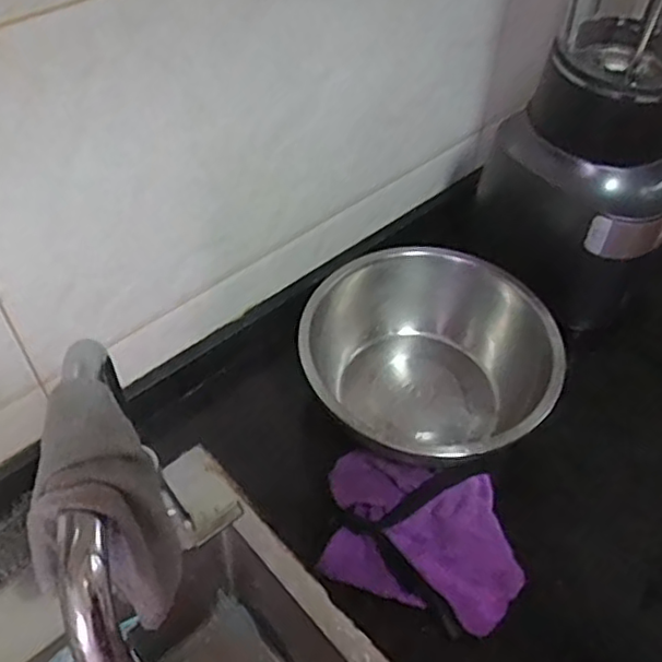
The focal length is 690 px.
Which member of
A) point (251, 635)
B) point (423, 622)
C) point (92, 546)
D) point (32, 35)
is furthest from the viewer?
point (251, 635)

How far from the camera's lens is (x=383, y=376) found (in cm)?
76.1

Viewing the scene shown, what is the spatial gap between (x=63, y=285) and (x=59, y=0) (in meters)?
0.218

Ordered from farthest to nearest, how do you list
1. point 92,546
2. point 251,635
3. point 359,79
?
point 251,635
point 359,79
point 92,546

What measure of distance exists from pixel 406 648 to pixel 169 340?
354 millimetres

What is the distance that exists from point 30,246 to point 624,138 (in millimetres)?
556

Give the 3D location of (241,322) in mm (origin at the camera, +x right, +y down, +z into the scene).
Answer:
(-96, -9, 748)

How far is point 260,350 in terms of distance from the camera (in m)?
0.773

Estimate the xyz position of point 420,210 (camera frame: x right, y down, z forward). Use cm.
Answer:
(11.0, -14.9, 85.7)

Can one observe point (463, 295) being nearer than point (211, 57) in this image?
No

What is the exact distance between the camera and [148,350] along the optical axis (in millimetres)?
665

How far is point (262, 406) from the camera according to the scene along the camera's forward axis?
2.547 feet

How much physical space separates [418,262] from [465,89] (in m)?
0.226

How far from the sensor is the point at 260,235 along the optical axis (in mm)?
696

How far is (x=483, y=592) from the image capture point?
57.6 cm

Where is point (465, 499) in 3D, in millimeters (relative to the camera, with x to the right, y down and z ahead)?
(122, 153, 626)

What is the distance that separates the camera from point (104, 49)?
0.467m

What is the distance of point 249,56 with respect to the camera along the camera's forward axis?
1.840 ft

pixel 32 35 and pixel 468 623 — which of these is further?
pixel 468 623

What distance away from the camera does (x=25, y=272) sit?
523 mm

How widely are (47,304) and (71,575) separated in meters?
0.283

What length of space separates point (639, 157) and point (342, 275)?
0.327 metres

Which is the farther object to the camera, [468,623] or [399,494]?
[399,494]
